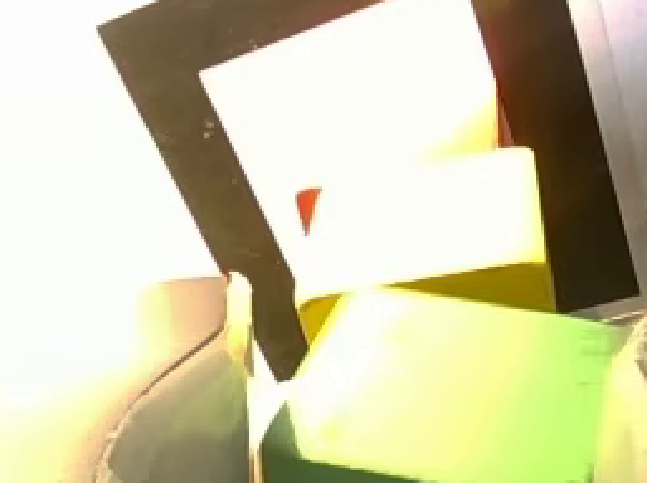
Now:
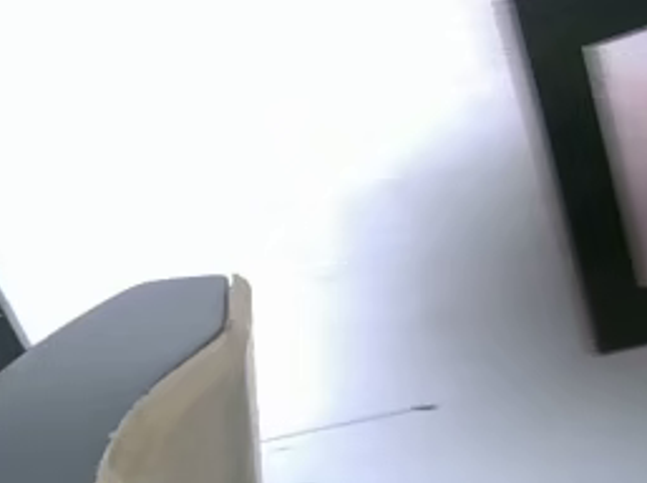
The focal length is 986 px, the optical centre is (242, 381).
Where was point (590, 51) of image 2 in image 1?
[207, 77]
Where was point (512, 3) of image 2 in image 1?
[115, 29]
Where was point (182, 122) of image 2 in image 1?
out of view
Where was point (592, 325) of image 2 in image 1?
[272, 355]
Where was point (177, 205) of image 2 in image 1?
out of view
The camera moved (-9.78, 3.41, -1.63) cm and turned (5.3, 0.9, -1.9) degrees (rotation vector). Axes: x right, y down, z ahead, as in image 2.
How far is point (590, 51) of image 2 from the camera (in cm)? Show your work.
Same point in image 1: (207, 77)
Lens distortion: small
Without the rotation = (207, 77) rotated by (-5.3, -0.9, 1.9) degrees = (201, 173)
Parallax in x = 201 - 590 = -389 px
Pixels from centre = 201 - 242 = -41 px
Depth = (focal length · move right - pixels from centre · move ahead) / parallax = (986 · (-9.78) - (-41) · (-1.63)) / (-389) = (-9643.08 - 66.83) / (-389) = -9709.91 / (-389) = 25.0 cm
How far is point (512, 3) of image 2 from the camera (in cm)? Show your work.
Same point in image 1: (115, 29)
Lens distortion: small
Without the rotation = (115, 29) rotated by (-5.3, -0.9, 1.9) degrees = (113, 124)
Parallax in x = 113 - 512 = -399 px
Pixels from centre = 113 - 242 = -129 px
Depth = (focal length · move right - pixels from centre · move ahead) / parallax = (986 · (-9.78) - (-129) · (-1.63)) / (-399) = (-9643.08 - 210.27) / (-399) = -9853.35 / (-399) = 24.7 cm
